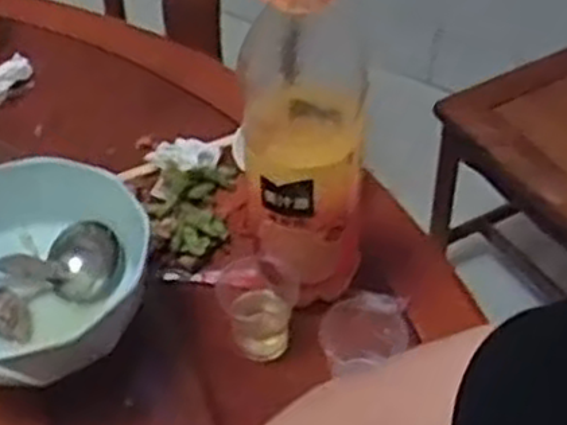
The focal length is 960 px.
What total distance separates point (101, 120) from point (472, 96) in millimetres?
564

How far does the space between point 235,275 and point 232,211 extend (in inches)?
3.09

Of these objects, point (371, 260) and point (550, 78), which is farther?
point (550, 78)

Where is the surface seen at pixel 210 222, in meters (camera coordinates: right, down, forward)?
(-0.068, 0.009, 0.901)

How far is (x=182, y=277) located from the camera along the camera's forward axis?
0.885m

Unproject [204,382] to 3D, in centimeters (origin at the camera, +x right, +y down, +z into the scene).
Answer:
(-6.5, 13.9, 78.3)

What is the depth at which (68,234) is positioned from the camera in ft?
2.689

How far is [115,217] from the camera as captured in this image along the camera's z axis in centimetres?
81.4

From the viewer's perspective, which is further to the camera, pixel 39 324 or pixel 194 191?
pixel 194 191

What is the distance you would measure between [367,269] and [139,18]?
4.281ft

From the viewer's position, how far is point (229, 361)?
31.67 inches

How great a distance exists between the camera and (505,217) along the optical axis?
164.8cm

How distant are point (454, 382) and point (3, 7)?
93.1cm

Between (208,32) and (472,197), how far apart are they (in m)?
0.533

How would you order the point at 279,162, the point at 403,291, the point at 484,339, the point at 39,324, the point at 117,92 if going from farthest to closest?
the point at 117,92 > the point at 403,291 > the point at 39,324 > the point at 279,162 > the point at 484,339

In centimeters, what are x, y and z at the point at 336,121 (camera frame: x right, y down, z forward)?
(4.2, -7.3, 77.6)

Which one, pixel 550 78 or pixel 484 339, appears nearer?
pixel 484 339

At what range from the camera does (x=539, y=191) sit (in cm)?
143.4

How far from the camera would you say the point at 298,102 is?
777 mm

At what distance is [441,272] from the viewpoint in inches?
35.45

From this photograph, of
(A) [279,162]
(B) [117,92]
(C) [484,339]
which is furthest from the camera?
(B) [117,92]

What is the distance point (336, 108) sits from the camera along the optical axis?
0.786 meters

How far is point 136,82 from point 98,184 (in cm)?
31.7
